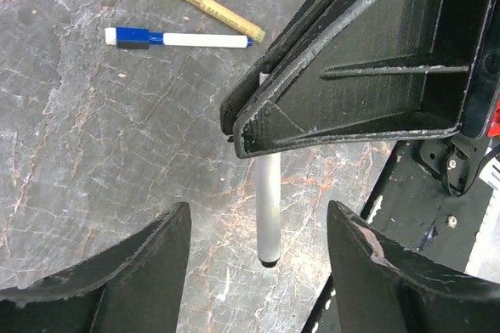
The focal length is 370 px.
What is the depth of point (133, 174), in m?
0.26
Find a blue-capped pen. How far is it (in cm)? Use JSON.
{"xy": [135, 38], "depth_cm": 27.1}
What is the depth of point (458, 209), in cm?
35.5
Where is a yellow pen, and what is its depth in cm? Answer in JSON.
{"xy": [215, 10], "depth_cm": 30.1}
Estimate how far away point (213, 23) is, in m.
0.31
